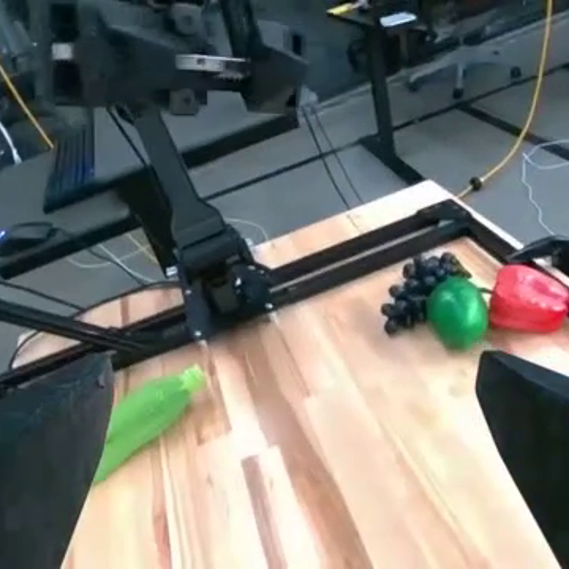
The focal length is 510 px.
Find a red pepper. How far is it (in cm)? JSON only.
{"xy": [531, 299], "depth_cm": 56.6}
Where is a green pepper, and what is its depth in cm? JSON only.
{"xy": [457, 307], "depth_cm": 58.2}
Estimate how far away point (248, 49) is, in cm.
36.5
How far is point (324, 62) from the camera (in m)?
3.52
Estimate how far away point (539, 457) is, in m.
0.09
